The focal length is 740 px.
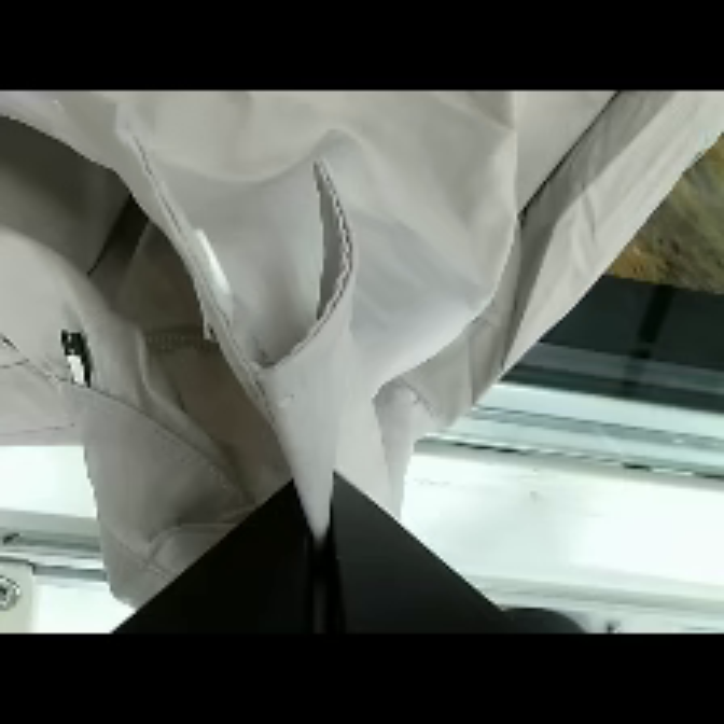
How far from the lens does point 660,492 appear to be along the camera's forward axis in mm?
434

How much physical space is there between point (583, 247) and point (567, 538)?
0.181m

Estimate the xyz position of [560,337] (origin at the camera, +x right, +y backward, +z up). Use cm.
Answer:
(13.1, -39.4, 3.4)

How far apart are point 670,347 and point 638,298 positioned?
0.117 ft

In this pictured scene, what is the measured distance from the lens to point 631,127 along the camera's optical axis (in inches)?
12.73

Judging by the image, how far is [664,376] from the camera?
407 millimetres

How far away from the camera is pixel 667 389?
0.410 m

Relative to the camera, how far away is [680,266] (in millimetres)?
381

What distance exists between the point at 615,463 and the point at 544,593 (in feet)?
0.300

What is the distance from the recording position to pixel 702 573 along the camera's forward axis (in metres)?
0.455

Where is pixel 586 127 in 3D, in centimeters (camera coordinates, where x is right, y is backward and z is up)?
(12.4, -33.6, 12.4)

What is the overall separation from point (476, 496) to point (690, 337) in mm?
143

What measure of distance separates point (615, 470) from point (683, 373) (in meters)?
0.065

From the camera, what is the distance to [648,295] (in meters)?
0.388

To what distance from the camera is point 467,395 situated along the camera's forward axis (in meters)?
0.397

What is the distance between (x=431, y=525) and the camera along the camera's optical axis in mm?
432

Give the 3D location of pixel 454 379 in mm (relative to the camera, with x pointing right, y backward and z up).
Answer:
(75, -393, 12)

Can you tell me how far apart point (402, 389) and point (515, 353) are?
6.0cm
